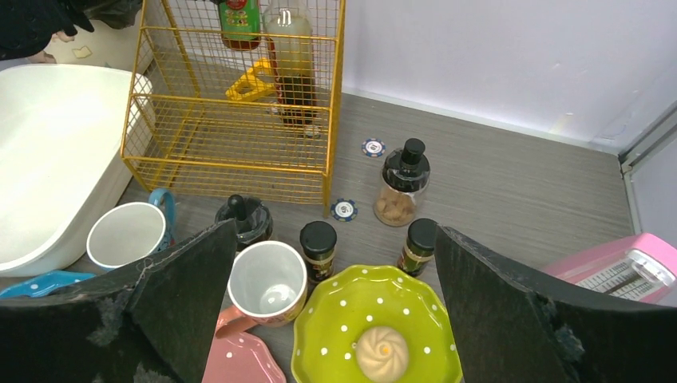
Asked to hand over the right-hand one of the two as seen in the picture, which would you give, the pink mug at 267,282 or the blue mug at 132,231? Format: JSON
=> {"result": "the pink mug"}
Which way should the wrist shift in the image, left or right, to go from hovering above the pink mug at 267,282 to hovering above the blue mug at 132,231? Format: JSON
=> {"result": "left"}
